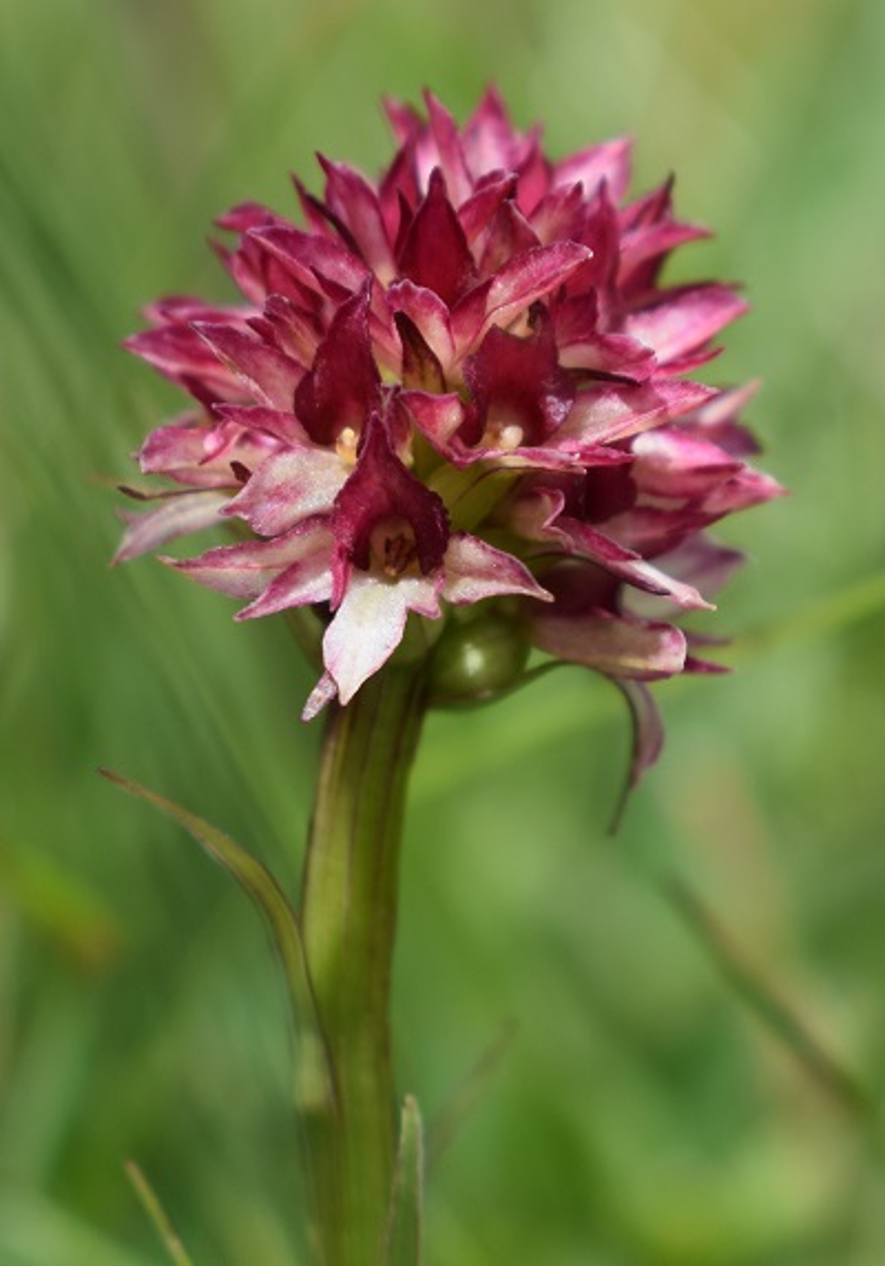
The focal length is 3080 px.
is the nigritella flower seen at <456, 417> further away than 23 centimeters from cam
No.

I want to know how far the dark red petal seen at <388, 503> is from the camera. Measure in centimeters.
Maybe 10.5 centimeters.

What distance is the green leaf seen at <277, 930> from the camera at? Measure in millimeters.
Roughly 110 millimeters from the viewpoint.

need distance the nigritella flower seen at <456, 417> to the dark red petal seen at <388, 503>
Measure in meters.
I'd say 0.004 meters.

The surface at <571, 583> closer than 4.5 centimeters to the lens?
No.

